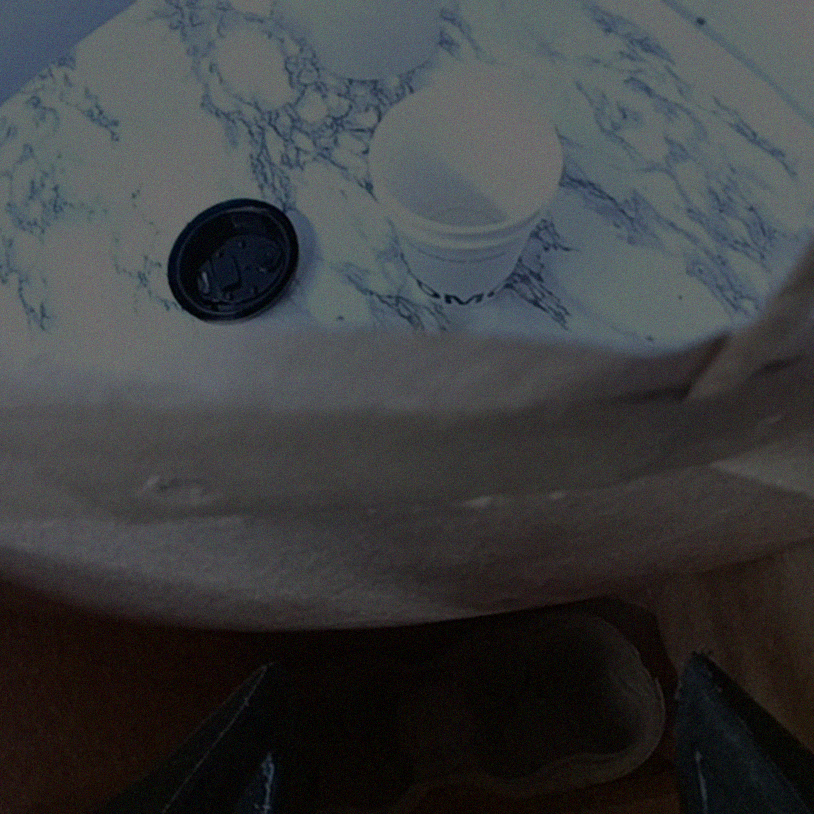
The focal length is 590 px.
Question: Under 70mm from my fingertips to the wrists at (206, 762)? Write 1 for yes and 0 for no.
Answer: 1

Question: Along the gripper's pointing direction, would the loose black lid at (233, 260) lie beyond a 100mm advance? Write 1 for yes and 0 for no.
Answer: 1

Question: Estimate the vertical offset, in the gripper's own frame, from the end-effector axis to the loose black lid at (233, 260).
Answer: Up 15mm.

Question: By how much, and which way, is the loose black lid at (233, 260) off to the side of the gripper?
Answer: Left 164mm.

